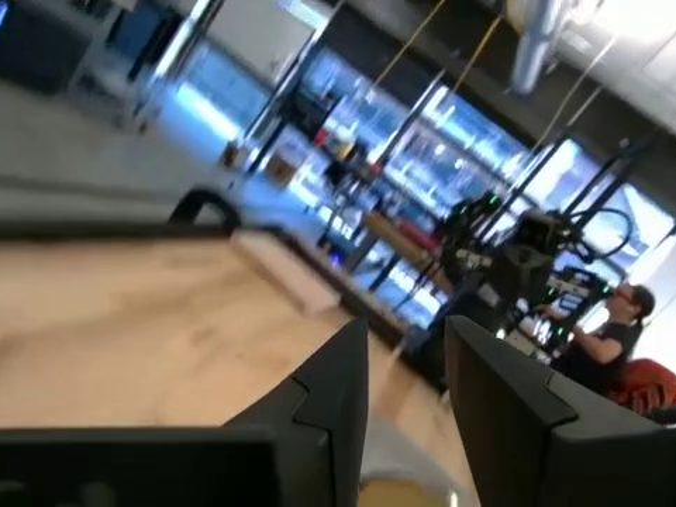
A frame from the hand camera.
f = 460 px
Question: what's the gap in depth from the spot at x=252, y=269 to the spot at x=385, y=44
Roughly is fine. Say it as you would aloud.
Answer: Four hundred five centimetres.

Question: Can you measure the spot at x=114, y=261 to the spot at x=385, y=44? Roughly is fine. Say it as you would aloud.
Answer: Four hundred eighty-four centimetres.

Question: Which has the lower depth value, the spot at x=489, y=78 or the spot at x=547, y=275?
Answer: The spot at x=547, y=275.

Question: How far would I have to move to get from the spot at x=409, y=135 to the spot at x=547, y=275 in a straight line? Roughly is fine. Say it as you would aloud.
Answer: Four hundred thirty-eight centimetres.

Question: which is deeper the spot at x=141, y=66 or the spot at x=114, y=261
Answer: The spot at x=141, y=66.

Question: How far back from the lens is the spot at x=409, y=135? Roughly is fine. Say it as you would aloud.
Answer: Four hundred seventy-three centimetres.

